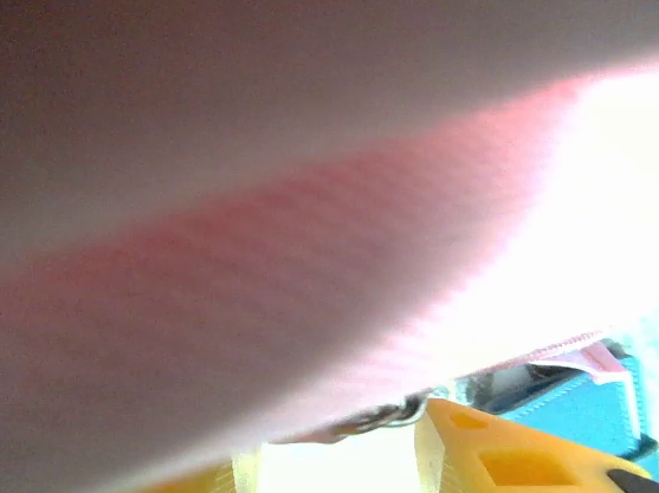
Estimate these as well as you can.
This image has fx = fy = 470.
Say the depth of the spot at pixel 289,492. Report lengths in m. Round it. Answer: 0.17 metres.
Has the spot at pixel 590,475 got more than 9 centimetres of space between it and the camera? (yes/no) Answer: No.
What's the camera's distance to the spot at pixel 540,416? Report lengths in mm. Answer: 183 millimetres.
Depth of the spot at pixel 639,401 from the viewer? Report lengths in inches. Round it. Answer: 8 inches.
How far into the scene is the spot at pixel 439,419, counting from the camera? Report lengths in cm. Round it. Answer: 8 centimetres.
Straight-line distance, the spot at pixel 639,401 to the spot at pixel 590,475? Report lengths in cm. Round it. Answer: 18 centimetres.
